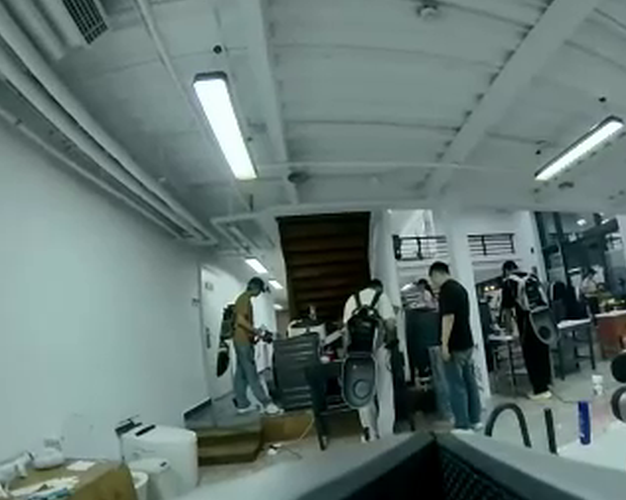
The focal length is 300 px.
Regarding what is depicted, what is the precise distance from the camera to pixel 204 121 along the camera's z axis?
7.783ft

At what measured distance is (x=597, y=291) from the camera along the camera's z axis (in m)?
3.198

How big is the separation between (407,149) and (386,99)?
0.770 meters

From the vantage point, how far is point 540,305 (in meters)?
2.498

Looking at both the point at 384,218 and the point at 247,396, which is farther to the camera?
the point at 384,218

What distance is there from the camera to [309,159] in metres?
3.048

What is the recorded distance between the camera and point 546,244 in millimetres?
3910

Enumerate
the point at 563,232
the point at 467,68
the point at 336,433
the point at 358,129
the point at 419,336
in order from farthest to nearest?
1. the point at 563,232
2. the point at 419,336
3. the point at 336,433
4. the point at 358,129
5. the point at 467,68

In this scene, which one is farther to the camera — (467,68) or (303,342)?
(303,342)

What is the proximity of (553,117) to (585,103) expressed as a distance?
12.62 inches

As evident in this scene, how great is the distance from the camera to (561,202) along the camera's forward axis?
3.344 metres

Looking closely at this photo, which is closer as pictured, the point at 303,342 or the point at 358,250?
the point at 303,342

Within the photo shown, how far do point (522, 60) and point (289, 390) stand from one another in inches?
144.84

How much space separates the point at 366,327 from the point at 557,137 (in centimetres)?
270.3

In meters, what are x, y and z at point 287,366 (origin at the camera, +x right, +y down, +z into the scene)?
(-0.331, 1.266, 3.271)

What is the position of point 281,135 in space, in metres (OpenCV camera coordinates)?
(-0.267, -0.865, 2.334)

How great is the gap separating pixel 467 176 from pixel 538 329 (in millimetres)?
2036

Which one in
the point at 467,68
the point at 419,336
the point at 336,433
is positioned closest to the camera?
the point at 467,68

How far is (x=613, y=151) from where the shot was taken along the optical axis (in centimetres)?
221.0

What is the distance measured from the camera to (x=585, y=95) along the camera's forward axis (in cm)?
165.5

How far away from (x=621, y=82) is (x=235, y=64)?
9.363ft

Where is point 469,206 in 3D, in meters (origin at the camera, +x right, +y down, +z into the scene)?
(1.973, -0.618, 3.508)

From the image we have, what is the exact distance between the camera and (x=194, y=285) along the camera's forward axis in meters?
4.187
